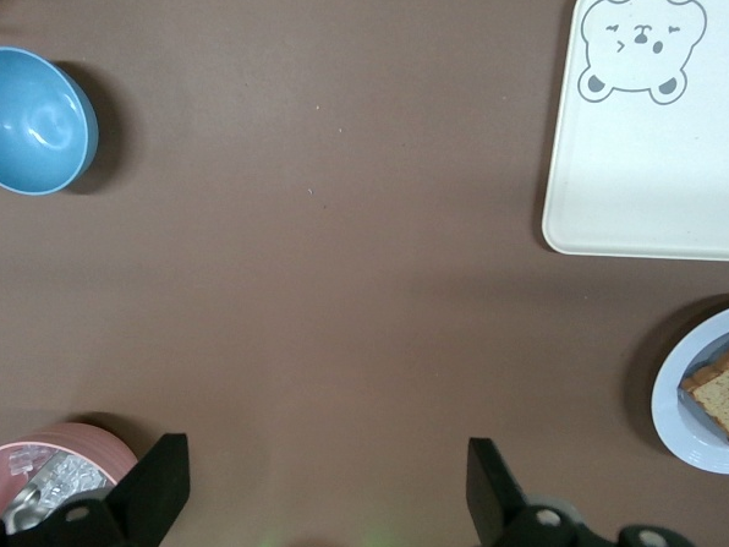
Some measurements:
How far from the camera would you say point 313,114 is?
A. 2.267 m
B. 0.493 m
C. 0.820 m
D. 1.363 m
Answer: B.
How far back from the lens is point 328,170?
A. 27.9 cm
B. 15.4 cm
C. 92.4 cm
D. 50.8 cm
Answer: D.
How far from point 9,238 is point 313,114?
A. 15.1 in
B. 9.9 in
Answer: A.
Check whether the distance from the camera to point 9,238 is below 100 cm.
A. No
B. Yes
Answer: B.
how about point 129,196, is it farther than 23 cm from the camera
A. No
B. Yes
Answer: B.
